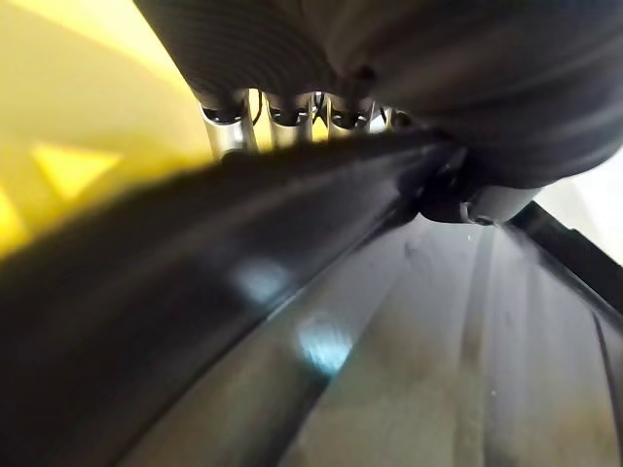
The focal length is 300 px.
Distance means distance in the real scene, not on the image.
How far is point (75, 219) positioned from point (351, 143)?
0.306 ft

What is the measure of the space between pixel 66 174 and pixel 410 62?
114 mm

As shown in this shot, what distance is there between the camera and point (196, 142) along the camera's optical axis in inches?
5.46

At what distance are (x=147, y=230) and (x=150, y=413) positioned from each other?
5.1 centimetres

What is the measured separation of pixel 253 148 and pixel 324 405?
0.093 m

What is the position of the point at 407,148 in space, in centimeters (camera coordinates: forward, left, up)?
(9.5, -2.8, 3.2)

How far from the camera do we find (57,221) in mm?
98

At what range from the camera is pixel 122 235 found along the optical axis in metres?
0.093

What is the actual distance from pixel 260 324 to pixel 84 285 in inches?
1.99

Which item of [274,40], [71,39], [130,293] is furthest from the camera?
[71,39]

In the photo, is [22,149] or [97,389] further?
[22,149]

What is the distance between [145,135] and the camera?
12.6cm

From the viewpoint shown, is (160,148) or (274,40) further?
(160,148)

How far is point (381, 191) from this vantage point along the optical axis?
110 mm

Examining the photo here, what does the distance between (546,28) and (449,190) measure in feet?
0.210

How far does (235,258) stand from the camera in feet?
0.324

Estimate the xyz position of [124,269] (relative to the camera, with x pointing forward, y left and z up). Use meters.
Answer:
(0.087, 0.055, -0.005)

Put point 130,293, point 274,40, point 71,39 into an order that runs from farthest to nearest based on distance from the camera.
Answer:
1. point 71,39
2. point 130,293
3. point 274,40

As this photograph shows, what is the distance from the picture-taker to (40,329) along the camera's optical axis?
0.077 m

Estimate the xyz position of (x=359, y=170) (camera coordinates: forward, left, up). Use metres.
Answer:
(0.102, -0.014, 0.027)

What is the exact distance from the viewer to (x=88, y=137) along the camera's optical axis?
113 millimetres

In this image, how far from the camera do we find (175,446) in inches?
3.06

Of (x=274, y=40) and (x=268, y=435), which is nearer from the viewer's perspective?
(x=274, y=40)
